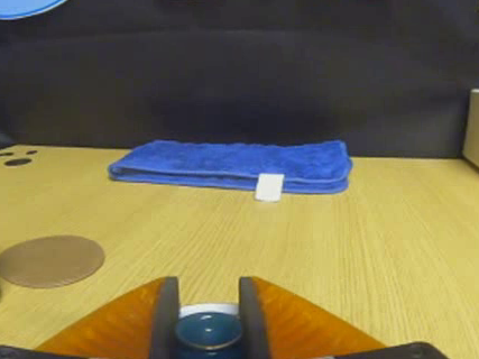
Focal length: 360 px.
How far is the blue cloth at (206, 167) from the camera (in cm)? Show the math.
Physical span ≈ 37.2 cm
Opposite edges: (110, 167), (351, 167)
Apparent span = 351 - 110 = 241 px
Distance = focal length × physical span / apparent span = 360 × 37.2 / 241 = 55.6 cm
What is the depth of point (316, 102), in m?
0.582
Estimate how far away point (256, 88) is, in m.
0.598
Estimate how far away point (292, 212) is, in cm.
39.7
